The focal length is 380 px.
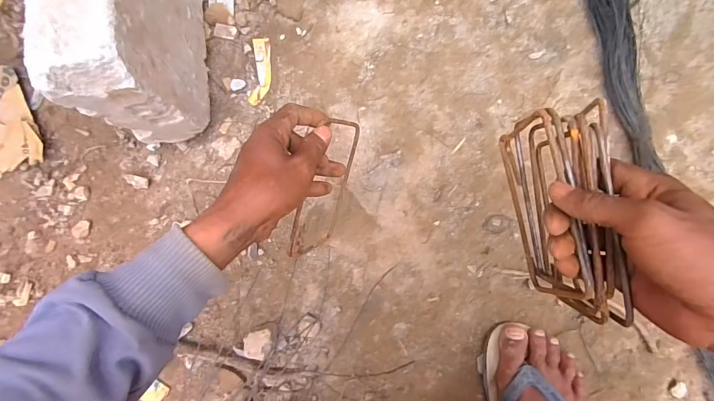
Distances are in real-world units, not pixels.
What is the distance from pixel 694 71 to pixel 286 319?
2.137 ft

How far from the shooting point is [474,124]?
540 millimetres

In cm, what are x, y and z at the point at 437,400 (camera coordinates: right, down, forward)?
(10.8, 26.8, 50.3)

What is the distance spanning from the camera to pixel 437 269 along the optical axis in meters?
0.512

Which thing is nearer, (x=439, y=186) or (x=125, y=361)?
(x=125, y=361)

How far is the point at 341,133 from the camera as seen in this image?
1.801 ft

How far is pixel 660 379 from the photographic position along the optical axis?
0.465 meters

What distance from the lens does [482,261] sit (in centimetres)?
51.6

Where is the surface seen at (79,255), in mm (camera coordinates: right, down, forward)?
(-423, 84, 573)

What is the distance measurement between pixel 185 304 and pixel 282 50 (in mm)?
439

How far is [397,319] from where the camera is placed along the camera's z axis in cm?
51.5

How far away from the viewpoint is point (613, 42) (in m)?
0.500

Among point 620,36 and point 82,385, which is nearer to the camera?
point 82,385

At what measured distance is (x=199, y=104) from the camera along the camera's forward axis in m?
0.529

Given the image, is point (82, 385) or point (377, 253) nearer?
point (82, 385)

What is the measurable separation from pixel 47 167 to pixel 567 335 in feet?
2.638

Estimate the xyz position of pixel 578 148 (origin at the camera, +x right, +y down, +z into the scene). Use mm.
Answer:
(157, -37, 267)

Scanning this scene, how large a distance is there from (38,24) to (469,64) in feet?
1.685

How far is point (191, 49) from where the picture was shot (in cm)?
52.6

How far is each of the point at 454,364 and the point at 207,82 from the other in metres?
0.542

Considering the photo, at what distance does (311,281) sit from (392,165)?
0.201 metres
